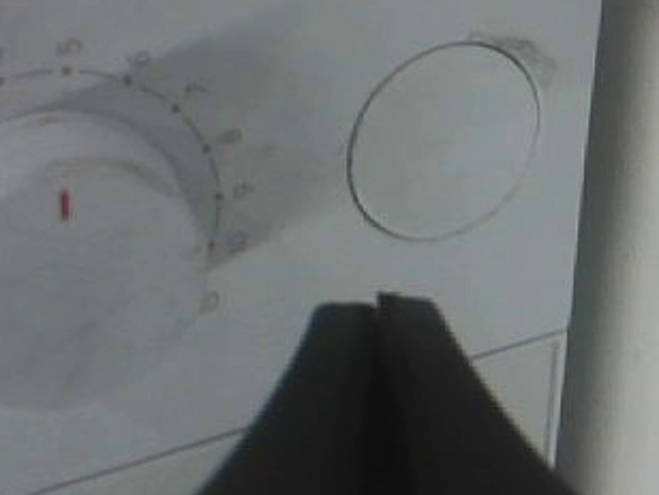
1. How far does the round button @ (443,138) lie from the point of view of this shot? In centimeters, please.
Looks like 17.2 cm.
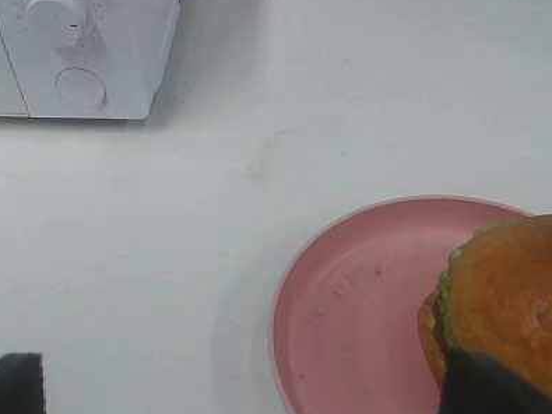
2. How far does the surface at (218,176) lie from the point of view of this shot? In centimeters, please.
Looks like 50.6 cm.
